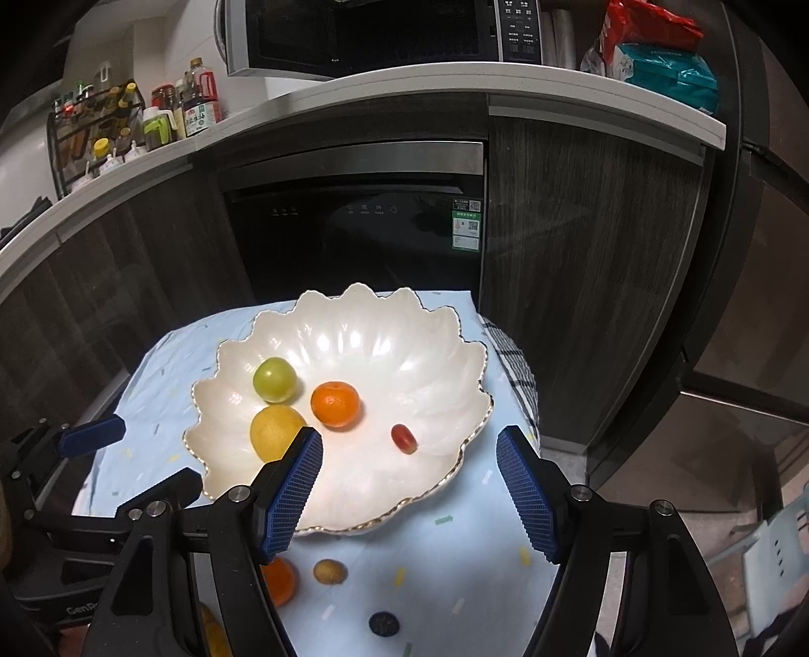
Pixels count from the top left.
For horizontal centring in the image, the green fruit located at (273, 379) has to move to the right.
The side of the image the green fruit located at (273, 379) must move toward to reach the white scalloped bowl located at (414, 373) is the right.
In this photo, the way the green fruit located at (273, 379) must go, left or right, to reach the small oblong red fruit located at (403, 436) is right.
